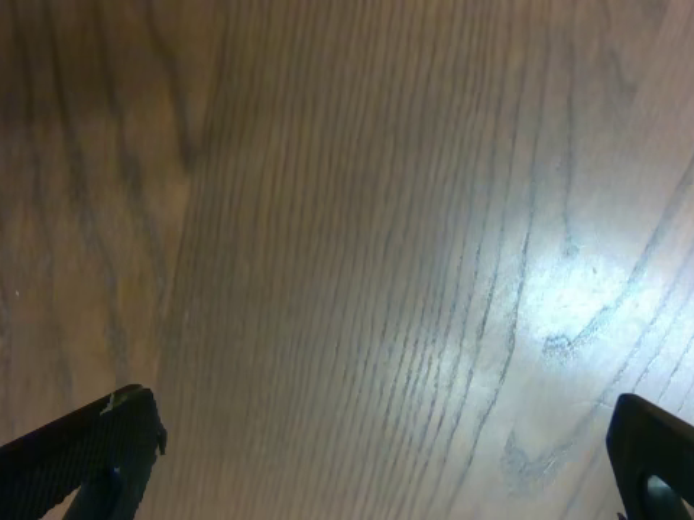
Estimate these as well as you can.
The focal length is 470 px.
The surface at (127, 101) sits 190 millimeters from the camera.
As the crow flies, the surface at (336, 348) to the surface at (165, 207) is 98 millimeters.
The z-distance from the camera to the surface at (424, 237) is 212 millimeters.
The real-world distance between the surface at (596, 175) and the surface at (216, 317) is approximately 187 millimeters.
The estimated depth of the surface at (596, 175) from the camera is 211 millimeters.
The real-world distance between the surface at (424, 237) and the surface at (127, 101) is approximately 134 millimeters.
